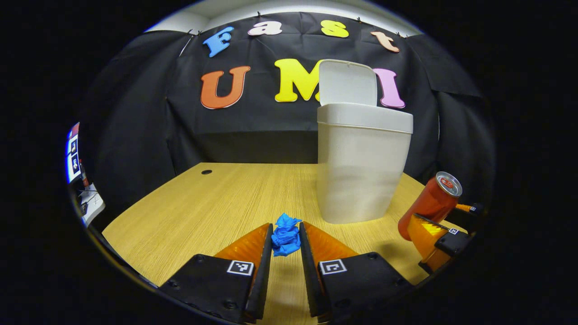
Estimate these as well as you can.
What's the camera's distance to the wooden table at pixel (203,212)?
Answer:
12.4 inches
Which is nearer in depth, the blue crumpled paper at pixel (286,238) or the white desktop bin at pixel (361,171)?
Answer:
the blue crumpled paper
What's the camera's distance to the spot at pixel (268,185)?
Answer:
19.4 inches
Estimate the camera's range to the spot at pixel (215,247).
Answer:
8.3 inches
